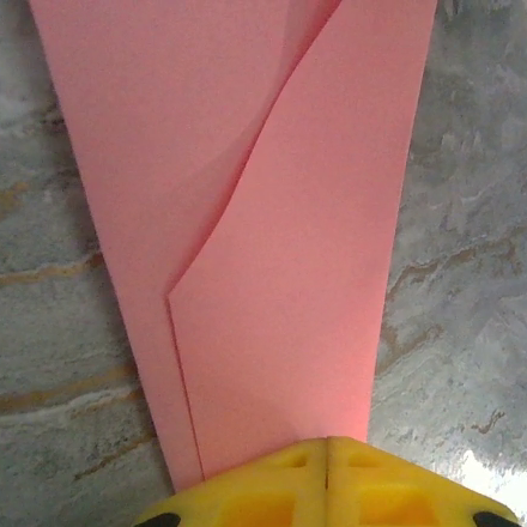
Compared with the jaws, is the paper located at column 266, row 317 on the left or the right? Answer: Should be left.
